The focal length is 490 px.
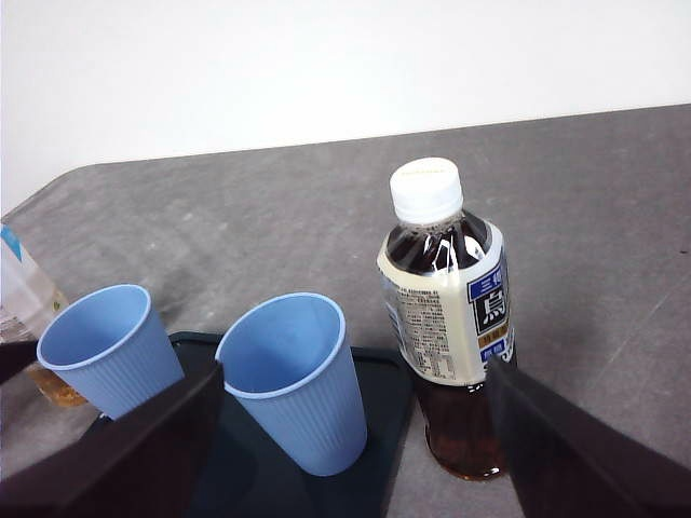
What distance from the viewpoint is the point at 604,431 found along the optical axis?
0.278 ft

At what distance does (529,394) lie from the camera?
0.324 ft

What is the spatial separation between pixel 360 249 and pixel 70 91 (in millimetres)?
631

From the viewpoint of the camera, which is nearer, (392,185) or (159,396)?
(159,396)

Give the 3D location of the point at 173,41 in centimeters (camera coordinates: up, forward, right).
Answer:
(31.7, 71.8, -26.5)

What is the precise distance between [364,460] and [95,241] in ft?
1.775

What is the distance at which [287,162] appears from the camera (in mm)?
741

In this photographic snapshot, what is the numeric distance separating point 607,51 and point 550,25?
0.245 ft

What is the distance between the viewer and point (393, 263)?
0.733 feet

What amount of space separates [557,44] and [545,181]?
0.183 m

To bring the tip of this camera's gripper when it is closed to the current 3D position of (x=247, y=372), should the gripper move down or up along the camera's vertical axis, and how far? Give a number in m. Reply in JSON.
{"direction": "down", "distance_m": 0.045}

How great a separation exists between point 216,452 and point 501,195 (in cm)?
38.3

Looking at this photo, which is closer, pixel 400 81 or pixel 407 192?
pixel 407 192

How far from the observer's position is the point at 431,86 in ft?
2.173

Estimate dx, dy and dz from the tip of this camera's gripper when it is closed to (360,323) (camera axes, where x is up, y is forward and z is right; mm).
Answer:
(-30, 318, 4)

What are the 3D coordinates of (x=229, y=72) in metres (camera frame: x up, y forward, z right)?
(0.275, 0.727, -0.185)

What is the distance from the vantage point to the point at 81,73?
2.616 ft

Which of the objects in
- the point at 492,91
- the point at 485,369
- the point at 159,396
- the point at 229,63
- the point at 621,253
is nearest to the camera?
the point at 159,396

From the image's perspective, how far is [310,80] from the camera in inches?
27.62

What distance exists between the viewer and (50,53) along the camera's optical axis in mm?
787

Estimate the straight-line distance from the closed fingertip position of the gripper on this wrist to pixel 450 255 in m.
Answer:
0.103

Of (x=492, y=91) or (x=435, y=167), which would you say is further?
(x=492, y=91)

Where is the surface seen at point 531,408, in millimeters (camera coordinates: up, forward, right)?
(-29, 95, 34)

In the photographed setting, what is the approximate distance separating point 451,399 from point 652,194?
0.351m

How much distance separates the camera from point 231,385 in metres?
0.282

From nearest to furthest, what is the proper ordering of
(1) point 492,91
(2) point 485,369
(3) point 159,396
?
(3) point 159,396 → (2) point 485,369 → (1) point 492,91

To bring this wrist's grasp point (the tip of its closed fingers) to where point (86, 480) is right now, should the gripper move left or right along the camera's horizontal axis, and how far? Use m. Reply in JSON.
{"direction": "left", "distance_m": 0.040}
